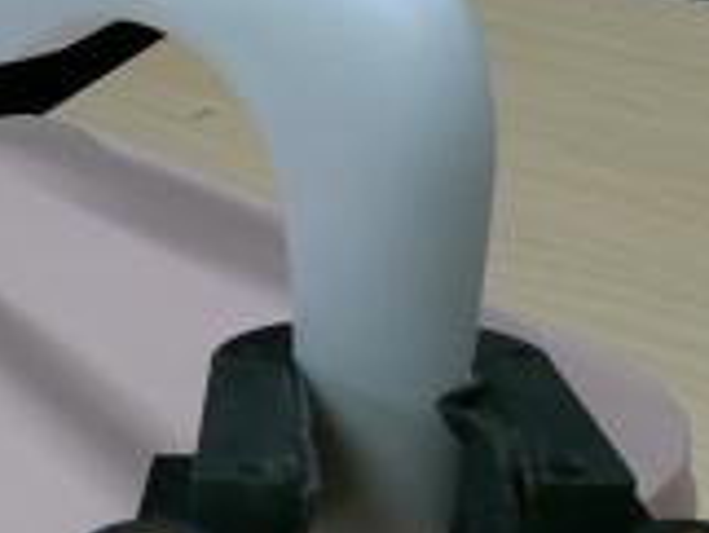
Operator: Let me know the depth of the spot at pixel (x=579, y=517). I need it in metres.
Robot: 0.073 m
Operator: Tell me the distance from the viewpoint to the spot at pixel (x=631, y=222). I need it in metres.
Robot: 0.427 m
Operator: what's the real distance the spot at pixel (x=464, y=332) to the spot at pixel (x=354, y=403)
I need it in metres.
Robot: 0.012 m
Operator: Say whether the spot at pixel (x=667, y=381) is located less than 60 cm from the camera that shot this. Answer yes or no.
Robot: Yes
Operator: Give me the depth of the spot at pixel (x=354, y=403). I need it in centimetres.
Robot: 8.9 cm
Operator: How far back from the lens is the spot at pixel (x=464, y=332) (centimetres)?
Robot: 8.8 cm
